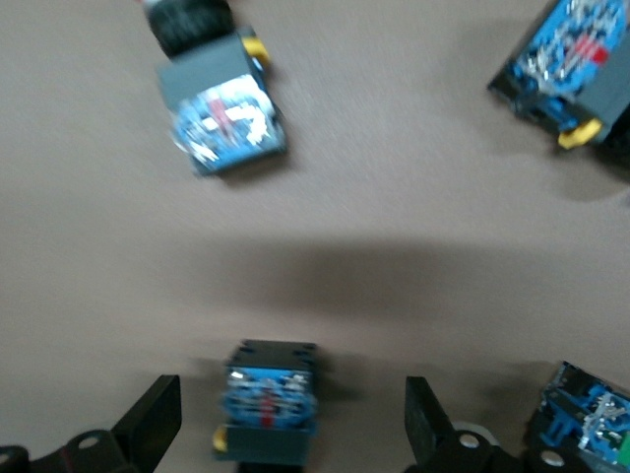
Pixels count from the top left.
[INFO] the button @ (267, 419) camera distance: 143 millimetres
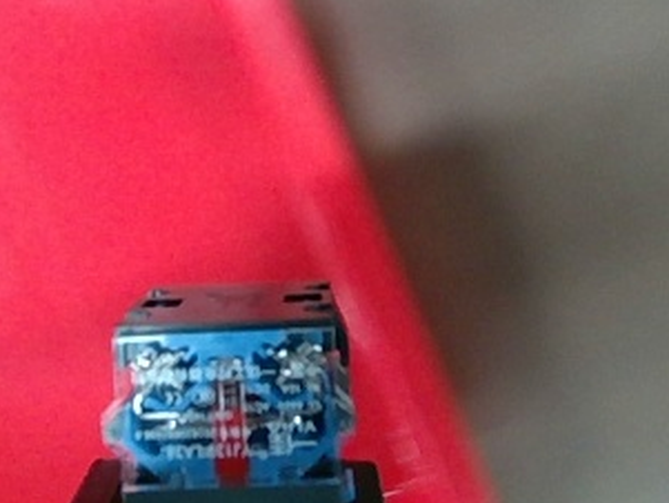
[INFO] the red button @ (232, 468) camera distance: 141 millimetres
